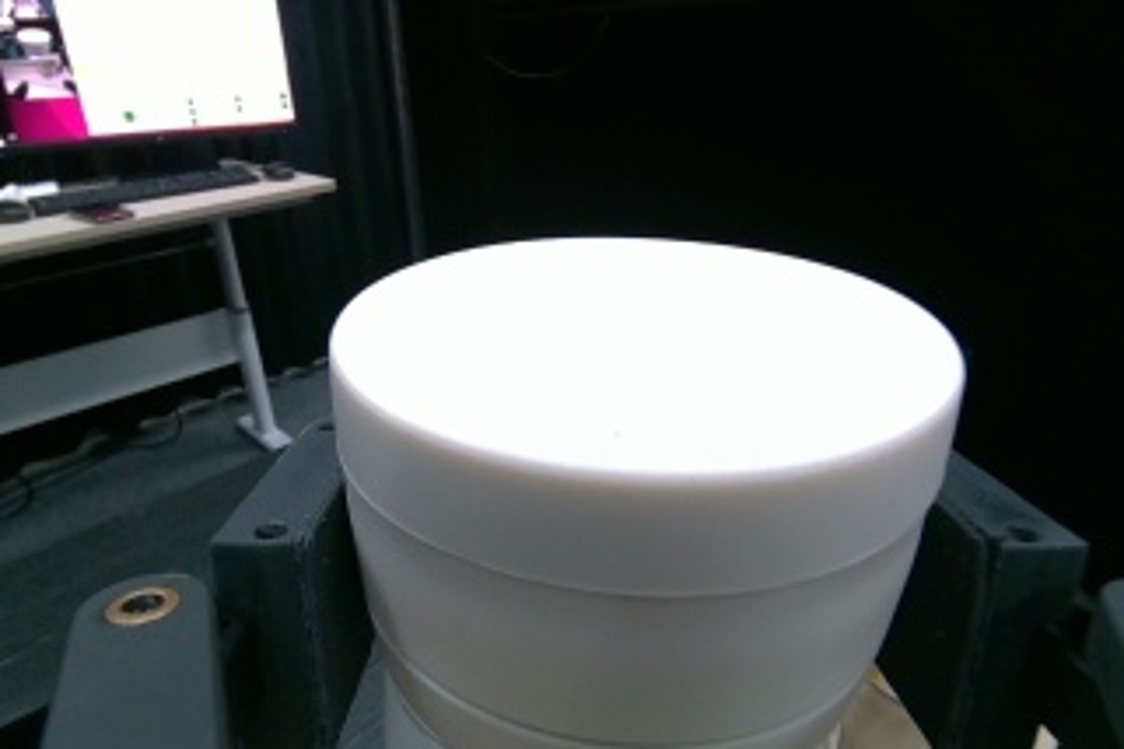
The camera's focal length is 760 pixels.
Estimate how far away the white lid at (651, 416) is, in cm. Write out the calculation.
Actual size ≈ 5.4 cm
Edges: (337, 416), (954, 416)
Apparent size = 954 − 337 = 617 px
Depth = focal length × actual size / apparent size = 760 × 5.4 / 617 = 6.7 cm
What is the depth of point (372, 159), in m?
2.10
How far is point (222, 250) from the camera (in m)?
1.66
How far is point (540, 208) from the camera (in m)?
1.37
